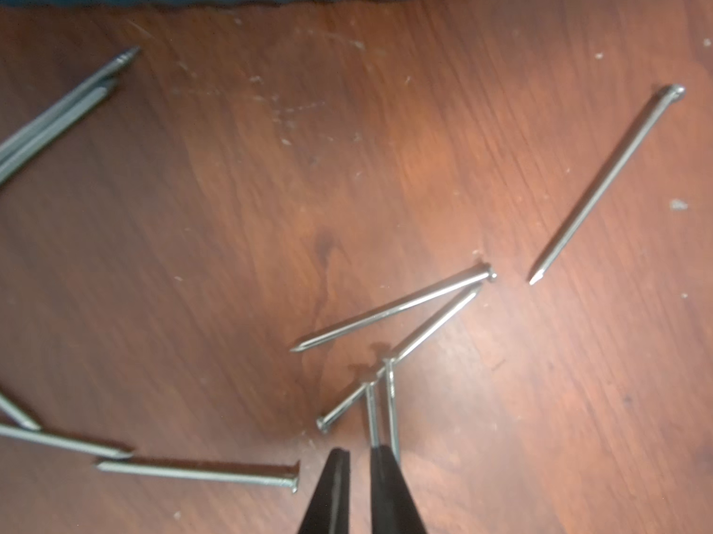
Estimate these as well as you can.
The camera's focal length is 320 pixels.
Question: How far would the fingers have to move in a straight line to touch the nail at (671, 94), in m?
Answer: 0.153 m

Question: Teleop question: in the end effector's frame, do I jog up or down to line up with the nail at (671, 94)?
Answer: up

